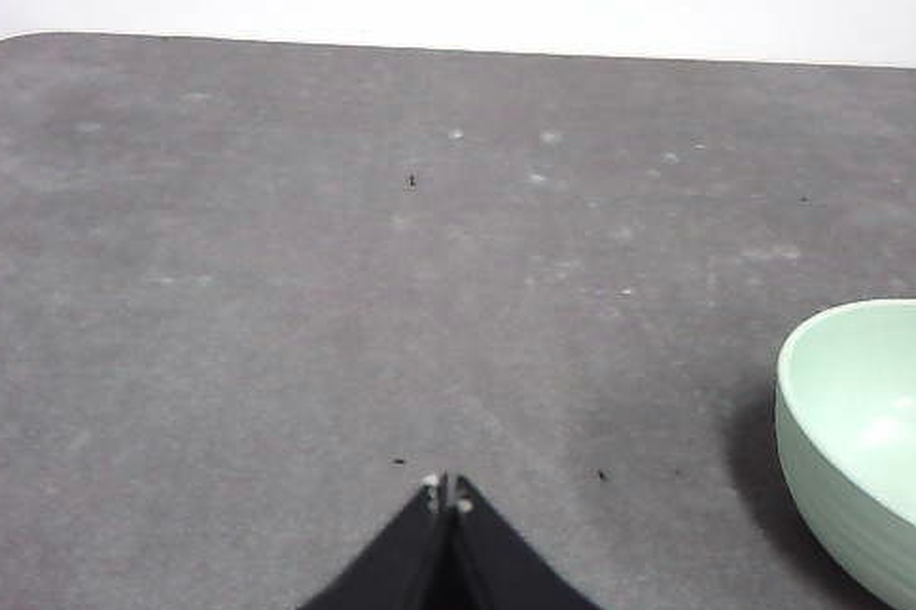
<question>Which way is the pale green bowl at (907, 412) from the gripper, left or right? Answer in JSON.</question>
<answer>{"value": "right"}</answer>
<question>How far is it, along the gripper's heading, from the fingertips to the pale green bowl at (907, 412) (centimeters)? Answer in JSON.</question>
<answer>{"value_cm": 18.1}</answer>
